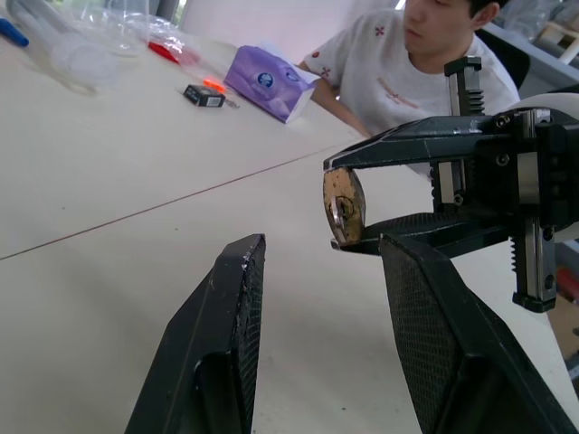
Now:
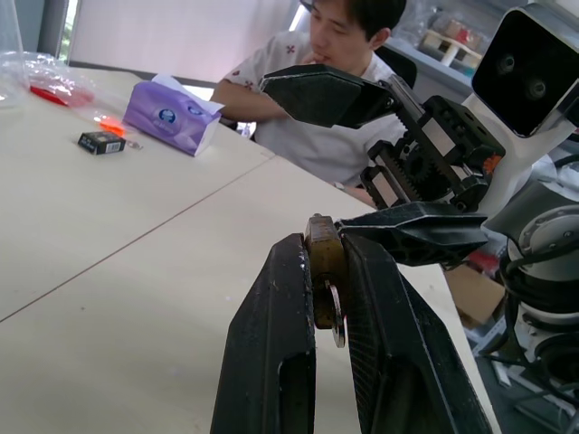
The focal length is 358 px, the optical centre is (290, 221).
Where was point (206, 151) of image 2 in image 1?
[296, 121]
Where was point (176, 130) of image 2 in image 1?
[272, 95]
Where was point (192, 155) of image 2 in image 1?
[283, 122]
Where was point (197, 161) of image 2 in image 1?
[288, 128]
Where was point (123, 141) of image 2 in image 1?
[223, 97]
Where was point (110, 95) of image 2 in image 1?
[214, 59]
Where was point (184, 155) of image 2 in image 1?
[275, 121]
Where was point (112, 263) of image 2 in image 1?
[205, 198]
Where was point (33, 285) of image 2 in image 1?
[138, 201]
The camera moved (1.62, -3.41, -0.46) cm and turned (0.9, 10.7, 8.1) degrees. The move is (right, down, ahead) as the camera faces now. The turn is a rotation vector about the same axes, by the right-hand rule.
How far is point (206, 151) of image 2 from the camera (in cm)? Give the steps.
In image 1: (296, 121)
Lens distortion: small
Corrected for the turn = (296, 121) rotated by (-0.9, -10.7, -8.1) degrees = (215, 130)
Parallax in y = 130 - 151 = -21 px
Pixels from centre = 130 - 221 = -91 px
Depth = (focal length * move down - pixels from centre * move ahead) / parallax = (358 * (-3.41) - (-91) * (-0.46)) / (-21) = (-1220.78 - 41.86) / (-21) = -1262.64 / (-21) = 60.1 cm
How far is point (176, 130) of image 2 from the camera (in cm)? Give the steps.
In image 1: (272, 95)
Lens distortion: small
Corrected for the turn = (272, 95) rotated by (-0.9, -10.7, -8.1) degrees = (186, 106)
Parallax in y = 106 - 130 = -24 px
Pixels from centre = 106 - 221 = -115 px
Depth = (focal length * move down - pixels from centre * move ahead) / parallax = (358 * (-3.41) - (-115) * (-0.46)) / (-24) = (-1220.78 - 52.9) / (-24) = -1273.68 / (-24) = 53.1 cm
